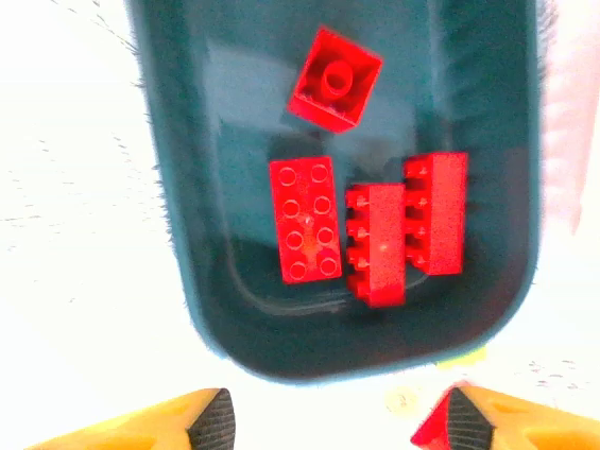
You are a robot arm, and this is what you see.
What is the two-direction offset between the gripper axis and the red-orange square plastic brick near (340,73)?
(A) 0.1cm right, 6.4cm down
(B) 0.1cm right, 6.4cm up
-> B
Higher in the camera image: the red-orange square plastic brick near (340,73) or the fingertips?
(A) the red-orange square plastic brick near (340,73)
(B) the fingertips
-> A
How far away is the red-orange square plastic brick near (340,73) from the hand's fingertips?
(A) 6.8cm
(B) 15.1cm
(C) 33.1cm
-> B
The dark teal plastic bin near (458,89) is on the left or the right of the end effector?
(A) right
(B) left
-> A
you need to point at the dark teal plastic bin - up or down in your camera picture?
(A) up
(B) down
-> A
